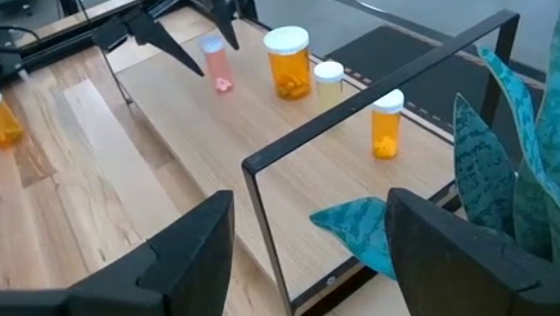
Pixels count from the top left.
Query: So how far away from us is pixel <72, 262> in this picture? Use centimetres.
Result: Somewhere near 39.4 cm.
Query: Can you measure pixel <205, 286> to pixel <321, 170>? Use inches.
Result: Roughly 11.7 in.
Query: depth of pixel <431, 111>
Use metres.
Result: Approximately 0.403 m.
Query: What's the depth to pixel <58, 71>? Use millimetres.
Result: Close to 670 mm.
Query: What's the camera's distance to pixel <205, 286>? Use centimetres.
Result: Roughly 7.8 cm.
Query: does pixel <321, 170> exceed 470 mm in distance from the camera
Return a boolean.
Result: false
